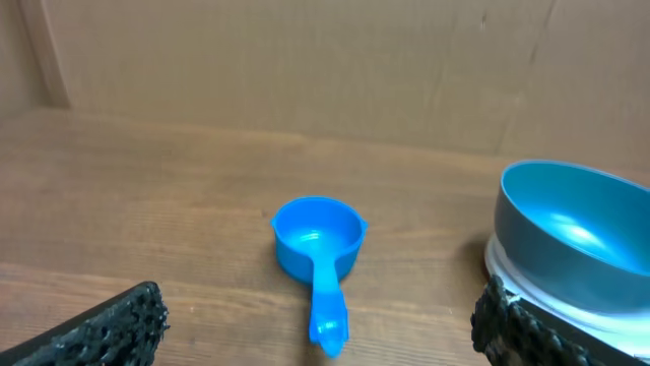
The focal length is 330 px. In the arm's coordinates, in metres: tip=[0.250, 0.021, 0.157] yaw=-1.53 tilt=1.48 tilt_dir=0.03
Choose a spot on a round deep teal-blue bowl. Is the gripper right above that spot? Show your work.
Round deep teal-blue bowl: pixel (572, 212)
Where the gripper would land: below the image
Gap right in the image ~ 0.280 m
Gap up in the image ~ 0.225 m
Image right, in the arm's axes = (cos(yaw), sin(yaw)) = (cos(-1.53), sin(-1.53)) = (0.041, -0.999)
Image up, in the arm's axes = (-sin(yaw), cos(yaw)) = (0.999, 0.041)
Move = gap right * image right + gap up * image up = 0.280 * (0.041, -0.999) + 0.225 * (0.999, 0.041) = (0.236, -0.270) m
New position = tip + move = (0.250, 0.021) + (0.236, -0.270) = (0.486, -0.249) m
Distance to move = sqrt(0.236**2 + (-0.270)**2) = 0.359 m
Lined up (within 0.02 m)? 0.359 >= 0.02, so no
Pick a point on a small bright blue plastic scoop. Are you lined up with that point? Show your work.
Small bright blue plastic scoop: pixel (319, 227)
Where the gripper would land: below the image
Gap right in the image ~ 0.009 m
Gap up in the image ~ 0.222 m
Image right, in the arm's axes = (cos(yaw), sin(yaw)) = (cos(-1.53), sin(-1.53)) = (0.041, -0.999)
Image up, in the arm's axes = (-sin(yaw), cos(yaw)) = (0.999, 0.041)
Move = gap right * image right + gap up * image up = 0.009 * (0.041, -0.999) + 0.222 * (0.999, 0.041) = (0.222, 0.000) m
New position = tip + move = (0.250, 0.021) + (0.222, 0.000) = (0.472, 0.021) m
Distance to move = sqrt(0.222**2 + 0.000**2) = 0.222 m
Lined up (within 0.02 m)? 0.222 >= 0.02, so no
